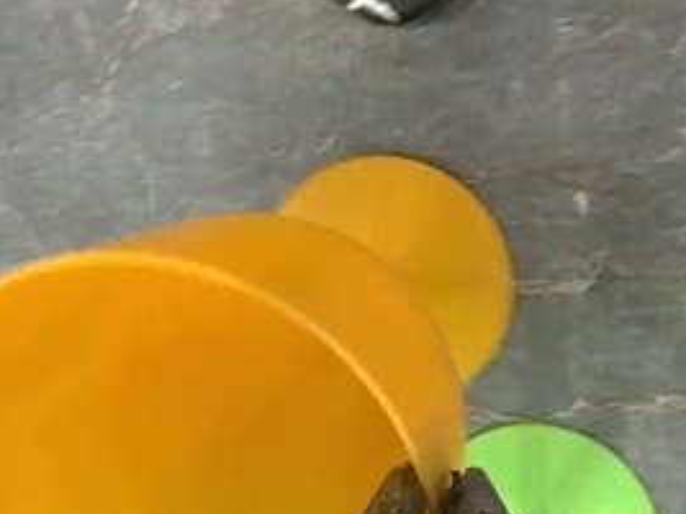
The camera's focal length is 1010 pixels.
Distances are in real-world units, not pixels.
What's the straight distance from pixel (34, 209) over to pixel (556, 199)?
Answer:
Estimated: 16.8 cm.
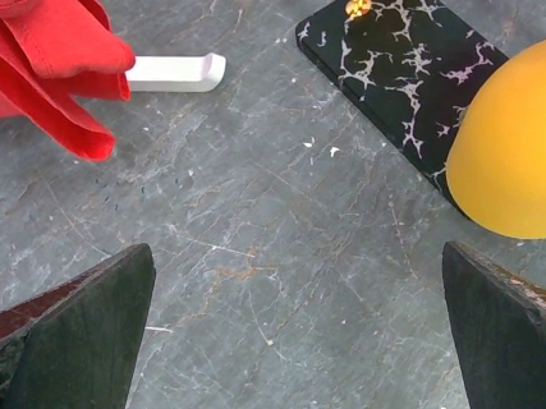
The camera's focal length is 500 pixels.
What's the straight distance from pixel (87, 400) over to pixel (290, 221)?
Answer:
Estimated: 33.4 cm.
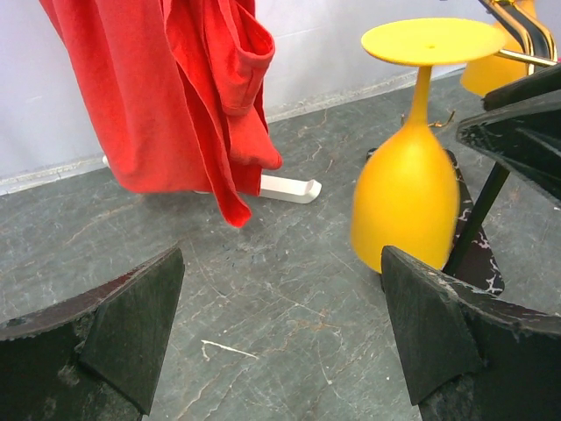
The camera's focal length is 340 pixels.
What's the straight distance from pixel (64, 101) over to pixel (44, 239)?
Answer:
Estimated: 21.3 cm.
